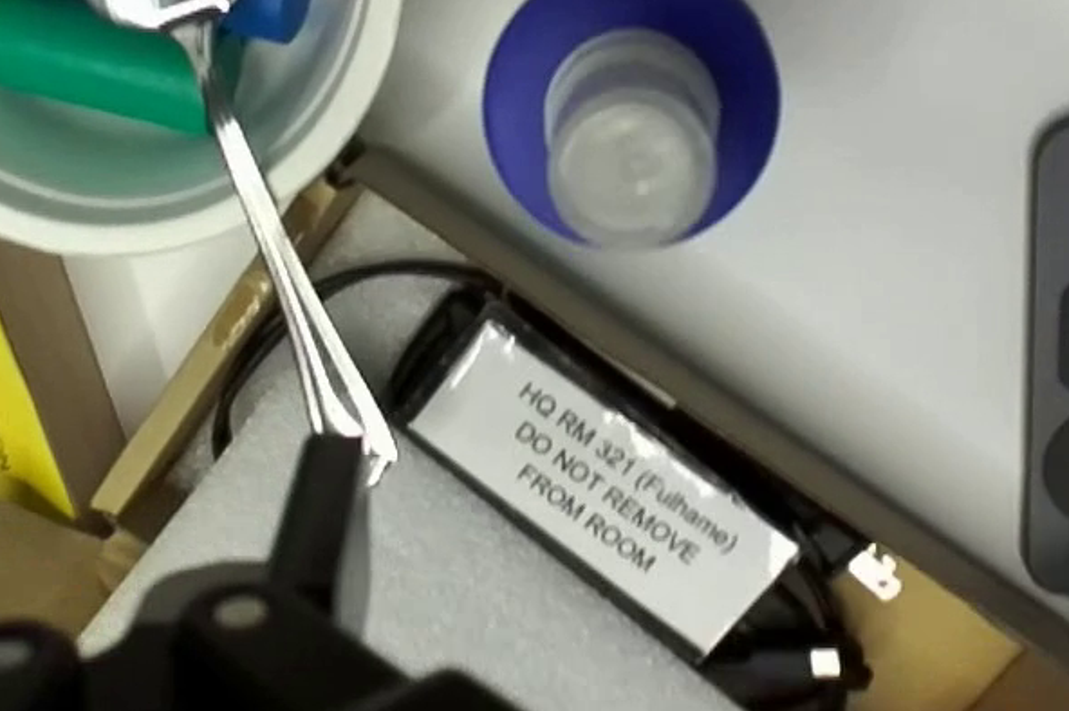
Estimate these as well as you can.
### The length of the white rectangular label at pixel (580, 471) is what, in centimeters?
About 10.3 centimeters, I think.

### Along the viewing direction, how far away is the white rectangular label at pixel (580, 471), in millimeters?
It's roughly 355 millimeters from the lens.

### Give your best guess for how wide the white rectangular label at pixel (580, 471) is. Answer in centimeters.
4.0 centimeters, roughly.

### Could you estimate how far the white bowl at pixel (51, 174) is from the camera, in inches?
Approximately 13.1 inches.

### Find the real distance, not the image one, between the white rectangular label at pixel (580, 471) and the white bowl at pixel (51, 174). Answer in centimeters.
Close to 15.7 centimeters.

